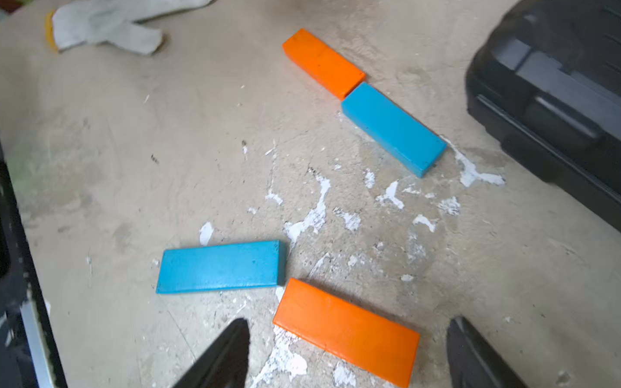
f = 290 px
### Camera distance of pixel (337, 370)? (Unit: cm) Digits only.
19.7

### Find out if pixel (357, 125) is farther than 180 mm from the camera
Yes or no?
Yes.

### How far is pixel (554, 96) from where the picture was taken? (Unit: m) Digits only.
0.145

